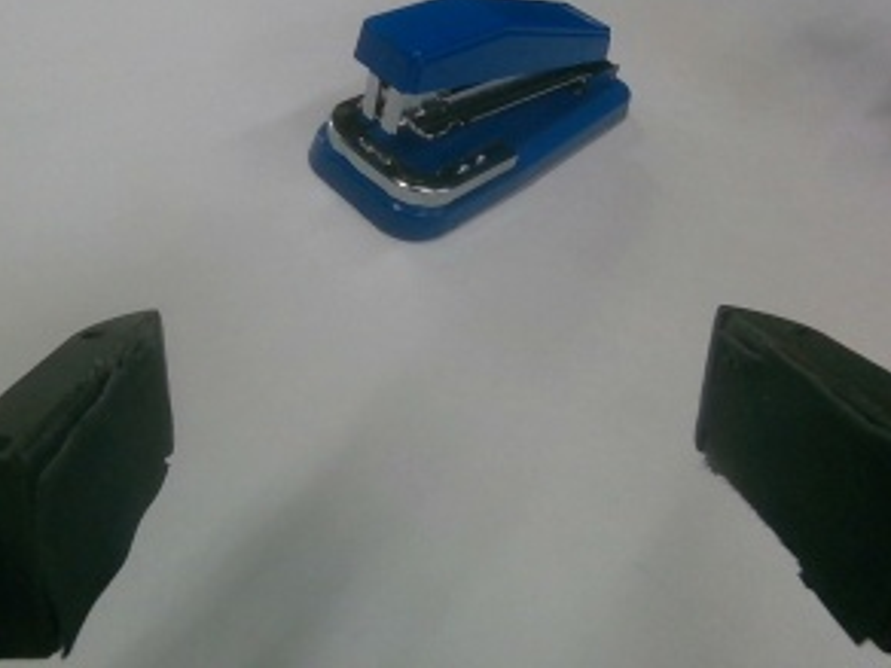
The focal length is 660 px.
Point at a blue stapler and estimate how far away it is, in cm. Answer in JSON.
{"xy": [410, 150], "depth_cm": 20.7}
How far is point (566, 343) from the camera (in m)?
0.19
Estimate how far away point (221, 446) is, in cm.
15.3
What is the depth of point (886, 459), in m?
0.07
